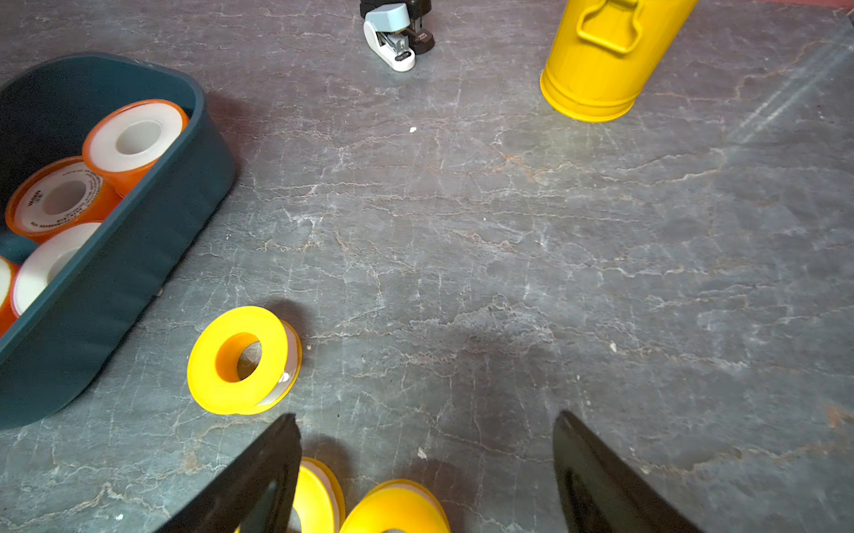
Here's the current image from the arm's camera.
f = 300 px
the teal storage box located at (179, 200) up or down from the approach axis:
Up.
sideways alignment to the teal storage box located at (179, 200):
Left 16.7 cm.
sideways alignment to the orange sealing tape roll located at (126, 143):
Left 21.7 cm.
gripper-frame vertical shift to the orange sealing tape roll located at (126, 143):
Up 6.2 cm.
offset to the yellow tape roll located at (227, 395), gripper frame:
Left 11.1 cm, down 5.1 cm and forward 5.6 cm.
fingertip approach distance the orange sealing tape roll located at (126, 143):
16.6 cm.
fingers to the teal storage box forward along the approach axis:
13.7 cm.
